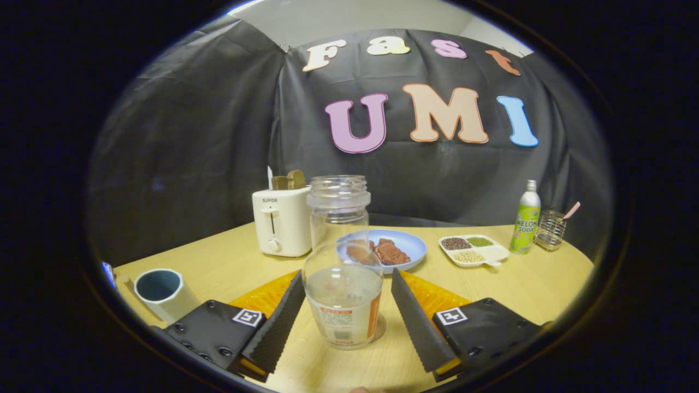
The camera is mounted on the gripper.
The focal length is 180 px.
The spot at pixel x=298, y=124 sits 0.82 m from the camera.
From the lens, the spot at pixel x=329, y=203 is about 0.10 m away.
Out of the spot at pixel x=354, y=259 and the spot at pixel x=379, y=177, the one further from the camera is the spot at pixel x=379, y=177.
Looking through the camera, the spot at pixel x=429, y=174 is about 0.64 m away.
In terms of distance to the camera, between the spot at pixel x=377, y=72 and the spot at pixel x=440, y=249 the larger belongs to the spot at pixel x=377, y=72.
The distance from the spot at pixel x=429, y=174 to the spot at pixel x=440, y=249 is 0.38 m.
